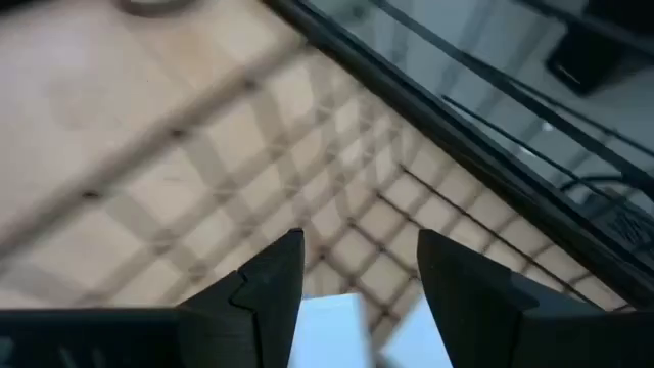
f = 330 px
Tell me: point (140, 111) or point (502, 292), which is nearer the camera?
Options: point (502, 292) | point (140, 111)
-> point (502, 292)
If you stretched a string from point (451, 144) straight to point (181, 144), how long would it be?
Options: 192 mm | 135 mm
-> 192 mm
How far from the camera would you say point (105, 121) is?
Options: 414 mm | 245 mm
-> 245 mm
What's the as-the-crow-flies distance from point (436, 101) to point (105, 121)?
Options: 245 mm | 131 mm
-> 245 mm
Point (358, 251) and point (502, 292): distance?
Options: 300 mm | 31 mm | 66 mm | 140 mm
-> 140 mm
Depth check: is point (358, 251) in front of point (181, 144) from the camera's point of view?
Options: Yes | No
-> Yes
Would point (436, 101) be more than 500 mm from the camera in this shot?
Options: No | Yes
-> No
